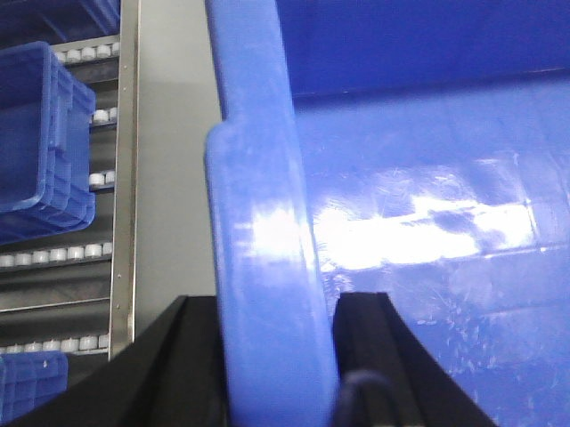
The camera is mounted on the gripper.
**Question:** Depth reading at point (402, 35) (meters)?
**Answer:** 0.262 m.

**Question:** Depth reading at point (556, 380) (meters)?
**Answer:** 0.264 m.

**Question:** Depth reading at point (358, 205) (meters)?
**Answer:** 0.272 m.

**Question:** Depth reading at point (340, 359) (meters)?
**Answer:** 0.089 m.

**Question:** Depth reading at point (529, 77) (meters)?
**Answer:** 0.305 m.

**Question:** Depth reading at point (353, 245) (meters)?
**Answer:** 0.276 m.

**Question:** How far is point (514, 72) from me, looking through this camera (meters)?
**Answer:** 0.299 m.

